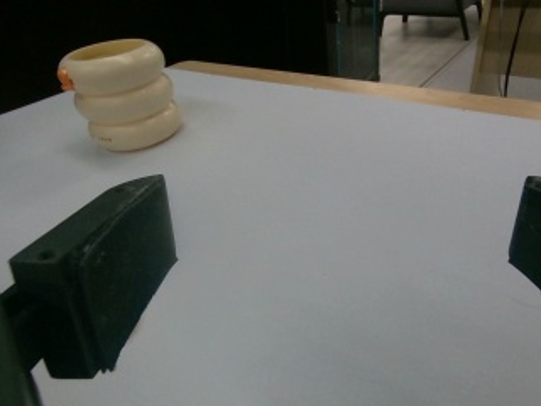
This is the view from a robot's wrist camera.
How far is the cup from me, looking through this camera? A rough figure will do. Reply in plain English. 355 mm or so.
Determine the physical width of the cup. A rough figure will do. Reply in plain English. roughly 98 mm
